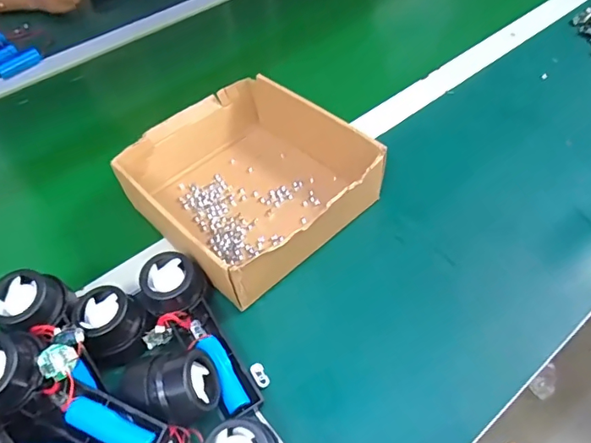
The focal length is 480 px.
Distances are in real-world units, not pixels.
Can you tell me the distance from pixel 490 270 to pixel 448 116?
24.0cm

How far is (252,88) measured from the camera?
1.916 feet

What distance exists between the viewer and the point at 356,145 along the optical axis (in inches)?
19.76

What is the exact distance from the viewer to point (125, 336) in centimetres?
41.4

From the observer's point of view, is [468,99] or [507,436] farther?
[507,436]

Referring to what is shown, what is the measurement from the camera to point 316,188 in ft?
1.781

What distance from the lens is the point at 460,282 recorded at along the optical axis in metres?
0.471

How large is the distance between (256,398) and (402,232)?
229 millimetres

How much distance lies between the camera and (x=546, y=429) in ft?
3.293

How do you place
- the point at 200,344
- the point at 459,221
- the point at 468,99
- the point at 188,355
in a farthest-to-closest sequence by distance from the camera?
the point at 468,99, the point at 459,221, the point at 200,344, the point at 188,355

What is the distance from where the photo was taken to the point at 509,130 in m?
0.588

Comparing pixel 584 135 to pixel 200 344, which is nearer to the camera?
pixel 200 344

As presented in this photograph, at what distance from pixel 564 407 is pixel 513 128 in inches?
28.95

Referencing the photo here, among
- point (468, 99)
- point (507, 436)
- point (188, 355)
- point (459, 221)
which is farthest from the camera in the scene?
point (507, 436)

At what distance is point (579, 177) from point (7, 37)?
848 millimetres

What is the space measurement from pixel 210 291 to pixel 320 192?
0.166 metres

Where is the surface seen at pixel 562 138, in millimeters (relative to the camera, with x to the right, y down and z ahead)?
(312, -97, 562)

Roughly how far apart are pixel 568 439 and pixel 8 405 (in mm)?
1056

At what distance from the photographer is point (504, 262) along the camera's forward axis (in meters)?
0.466

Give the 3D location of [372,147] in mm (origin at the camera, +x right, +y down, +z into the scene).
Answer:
(78, -75, 488)

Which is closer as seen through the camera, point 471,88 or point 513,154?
point 513,154

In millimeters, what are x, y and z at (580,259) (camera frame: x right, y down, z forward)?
(276, 37, 467)

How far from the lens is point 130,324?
42.1 centimetres
